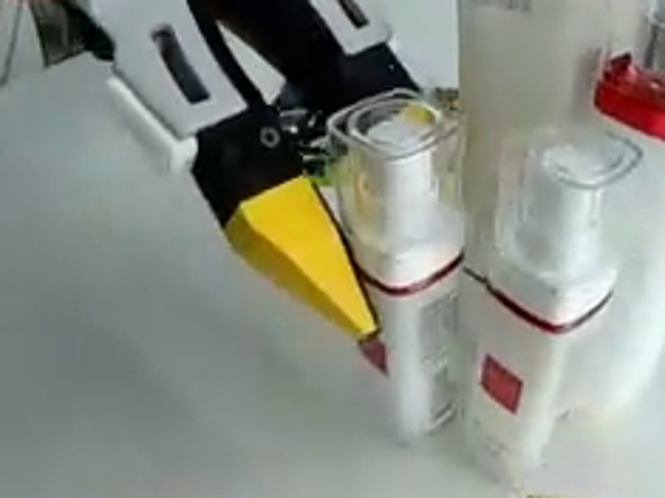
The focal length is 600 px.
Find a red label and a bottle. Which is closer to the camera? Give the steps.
Red label: pixel (502, 386), depth ≈ 16.1 cm
Bottle: pixel (394, 140), depth ≈ 13.7 cm
Comparison: 13.7 < 16.1
Closer to the camera: bottle
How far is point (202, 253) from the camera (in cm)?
30.5
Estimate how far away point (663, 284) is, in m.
0.156
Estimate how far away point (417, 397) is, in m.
0.184
